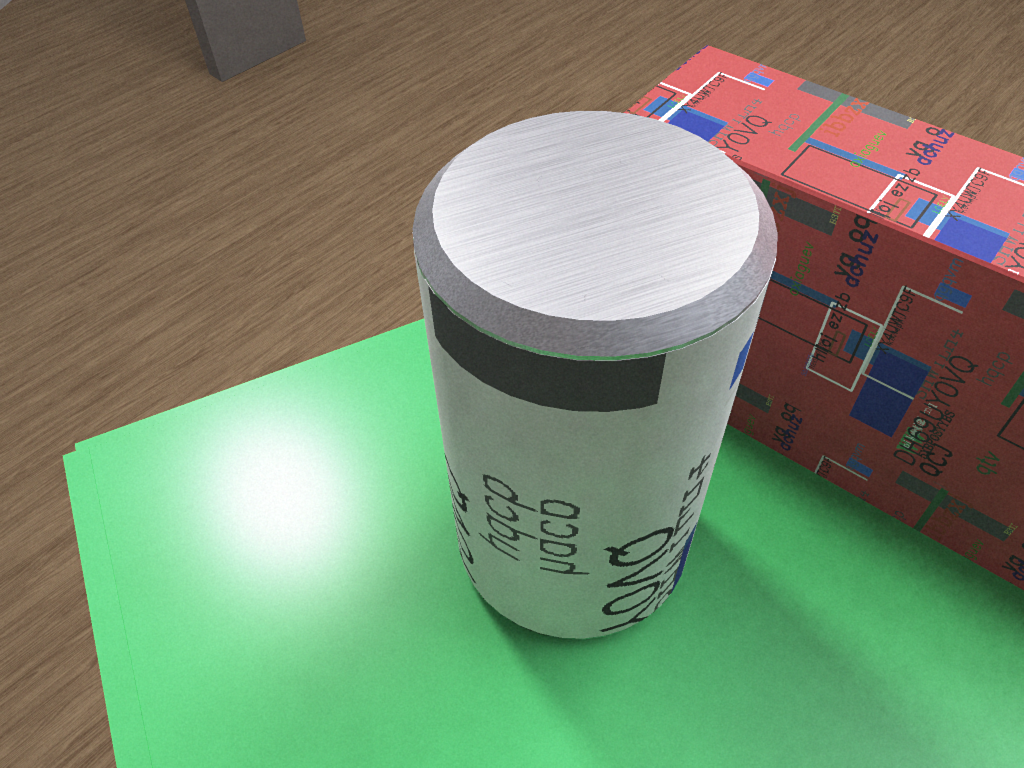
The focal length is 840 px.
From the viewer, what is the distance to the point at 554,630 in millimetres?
217

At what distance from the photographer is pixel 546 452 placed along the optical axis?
15.5 cm

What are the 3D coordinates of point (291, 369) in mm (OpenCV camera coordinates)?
(-76, -5, 287)

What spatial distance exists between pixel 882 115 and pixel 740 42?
9.614 ft

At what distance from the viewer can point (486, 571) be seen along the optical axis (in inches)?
8.32

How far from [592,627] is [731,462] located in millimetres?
75

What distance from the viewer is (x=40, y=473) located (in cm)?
179.7

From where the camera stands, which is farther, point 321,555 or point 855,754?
point 321,555

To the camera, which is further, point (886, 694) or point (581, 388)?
point (886, 694)

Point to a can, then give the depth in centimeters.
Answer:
(586, 354), 13.2 centimeters

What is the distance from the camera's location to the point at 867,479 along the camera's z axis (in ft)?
0.794

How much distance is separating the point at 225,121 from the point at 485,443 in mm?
2741

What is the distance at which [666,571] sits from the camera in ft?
0.679

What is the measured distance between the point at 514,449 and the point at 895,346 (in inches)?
4.24

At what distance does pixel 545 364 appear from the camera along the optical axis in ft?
0.445

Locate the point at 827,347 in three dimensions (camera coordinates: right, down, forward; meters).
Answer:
(0.083, -0.010, 0.220)

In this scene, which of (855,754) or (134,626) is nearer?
(855,754)

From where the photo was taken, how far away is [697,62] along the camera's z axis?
230 mm
